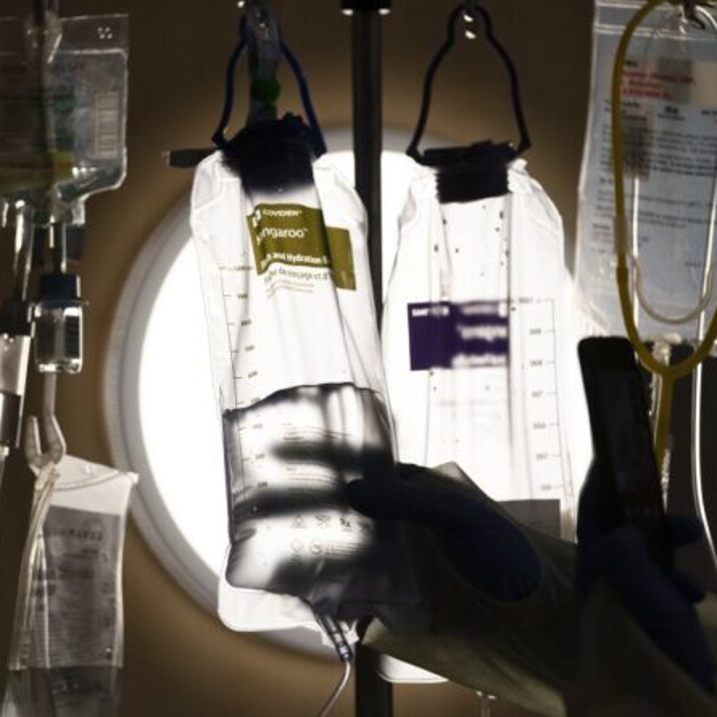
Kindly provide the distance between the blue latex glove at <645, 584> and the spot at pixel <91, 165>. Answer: about 0.46 metres
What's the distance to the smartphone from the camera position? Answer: about 1.24 metres
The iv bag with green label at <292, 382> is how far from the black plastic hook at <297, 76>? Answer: about 0.21 metres
